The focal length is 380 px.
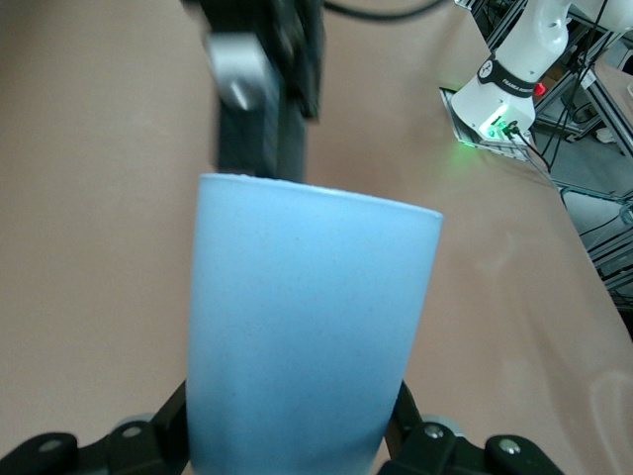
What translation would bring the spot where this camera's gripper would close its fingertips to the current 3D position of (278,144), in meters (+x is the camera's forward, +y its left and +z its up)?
(0.013, 0.009, 0.107)

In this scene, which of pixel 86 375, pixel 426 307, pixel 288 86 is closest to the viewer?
pixel 288 86

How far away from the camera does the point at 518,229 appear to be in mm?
770

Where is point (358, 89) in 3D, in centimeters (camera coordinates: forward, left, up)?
(83.0, -8.5, 33.1)

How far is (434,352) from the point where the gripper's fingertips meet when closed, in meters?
0.428

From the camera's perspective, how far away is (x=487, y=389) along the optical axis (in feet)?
1.775

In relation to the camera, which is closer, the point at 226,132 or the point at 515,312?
the point at 226,132

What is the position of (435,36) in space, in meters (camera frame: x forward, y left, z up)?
(1.123, -0.343, 0.607)

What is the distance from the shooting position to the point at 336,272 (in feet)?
0.294

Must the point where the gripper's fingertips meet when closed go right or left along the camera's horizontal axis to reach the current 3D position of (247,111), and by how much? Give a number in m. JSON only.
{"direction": "left", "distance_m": 0.021}

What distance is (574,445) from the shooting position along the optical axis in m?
0.545

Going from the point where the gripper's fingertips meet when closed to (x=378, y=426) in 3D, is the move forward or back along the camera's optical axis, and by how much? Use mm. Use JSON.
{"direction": "back", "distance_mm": 53}

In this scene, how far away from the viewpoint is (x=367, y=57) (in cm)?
91.5

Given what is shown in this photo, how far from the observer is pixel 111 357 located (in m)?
0.401

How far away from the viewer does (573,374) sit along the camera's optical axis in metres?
0.615

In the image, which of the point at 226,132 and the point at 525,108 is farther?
the point at 525,108

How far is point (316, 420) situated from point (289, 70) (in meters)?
0.158

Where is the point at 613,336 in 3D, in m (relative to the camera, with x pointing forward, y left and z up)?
(0.699, -0.542, -0.175)

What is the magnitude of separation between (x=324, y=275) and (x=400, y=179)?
660 mm

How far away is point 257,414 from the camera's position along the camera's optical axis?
9.8cm

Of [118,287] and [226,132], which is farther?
[118,287]

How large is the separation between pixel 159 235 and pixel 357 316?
17.86 inches

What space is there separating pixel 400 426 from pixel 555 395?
0.597 meters

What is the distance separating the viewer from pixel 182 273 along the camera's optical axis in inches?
18.76

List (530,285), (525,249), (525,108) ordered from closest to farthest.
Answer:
(530,285) → (525,249) → (525,108)

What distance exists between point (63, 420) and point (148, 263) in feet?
0.595

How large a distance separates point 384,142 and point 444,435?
707 millimetres
